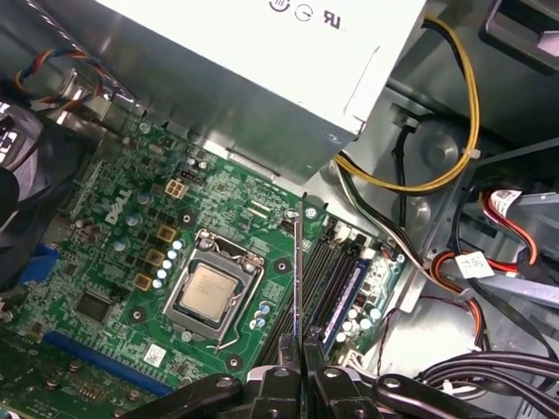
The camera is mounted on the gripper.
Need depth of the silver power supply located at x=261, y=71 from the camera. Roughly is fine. 0.11 m
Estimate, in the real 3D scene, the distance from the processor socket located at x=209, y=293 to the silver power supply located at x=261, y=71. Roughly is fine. 0.17 m
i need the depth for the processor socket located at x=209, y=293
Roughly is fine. 0.24 m
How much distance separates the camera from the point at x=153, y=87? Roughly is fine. 0.18 m
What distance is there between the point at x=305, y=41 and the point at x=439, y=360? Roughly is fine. 0.26 m
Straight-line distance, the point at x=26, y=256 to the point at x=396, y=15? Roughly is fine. 0.21 m
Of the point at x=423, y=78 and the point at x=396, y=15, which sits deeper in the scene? the point at x=423, y=78
